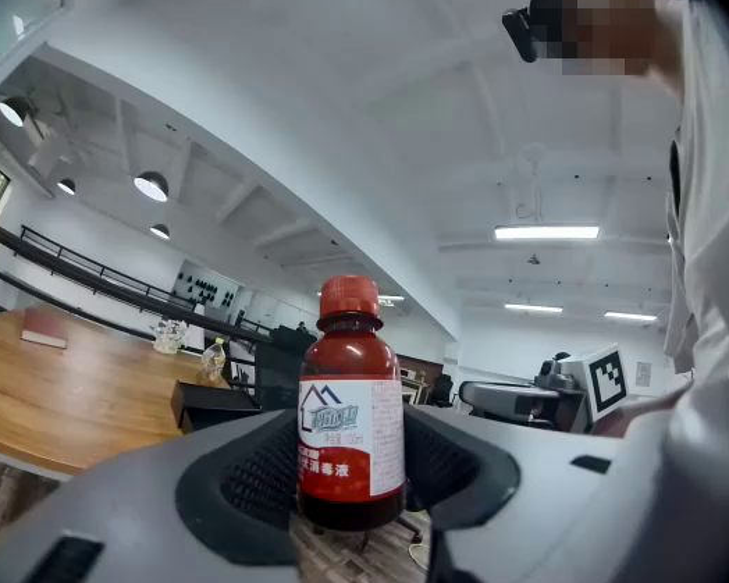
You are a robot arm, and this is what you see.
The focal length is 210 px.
**Question:** Calculate the distance from point <475, 284> to point <337, 123>. Measure in m.
**Answer:** roughly 4.5 m

**Question:** which one closer to camera, point <405, 272> or point <337, 123>?
**Answer:** Point <337, 123> is in front.

**Question:** Which one is less deep in the scene, point <308, 301> or point <498, 241>?
**Answer:** point <498, 241>

